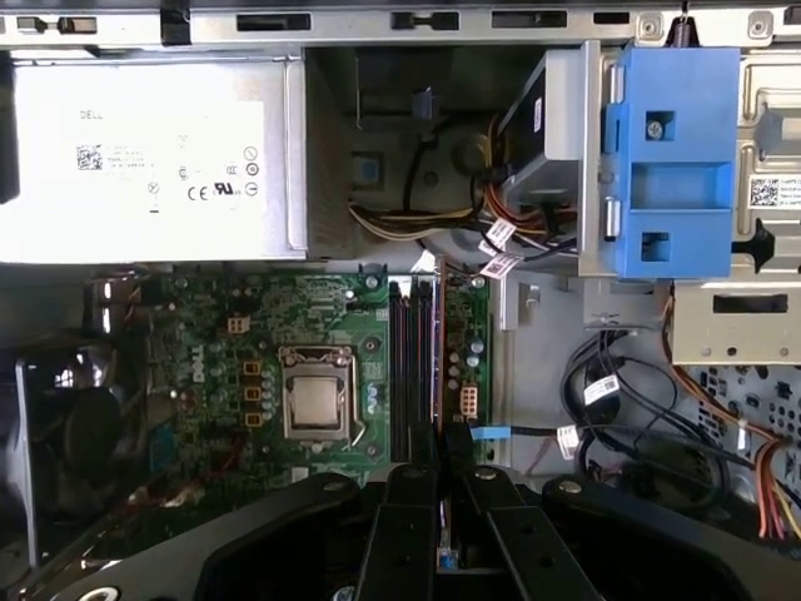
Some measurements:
Measure longest side of the blue drive bracket. Use cm. Leave out the unit. -> 8.1
What does the blue drive bracket measure across, in cm? Leave out the unit. -> 4.2
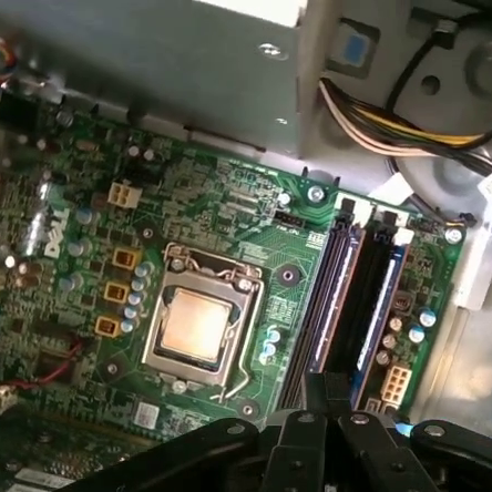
What does the CPU socket measure across, in cm? Leave out the unit. -> 5.0
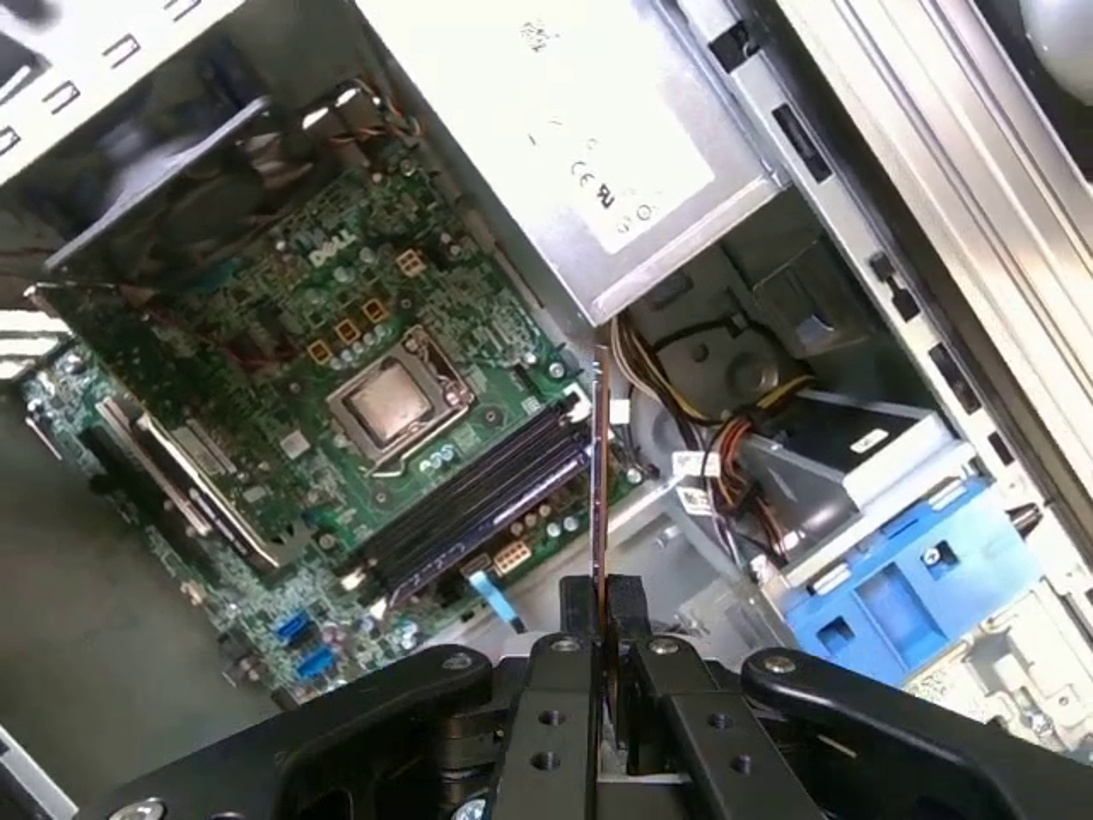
What does the processor socket measure across, in cm? Leave out the unit. -> 6.6
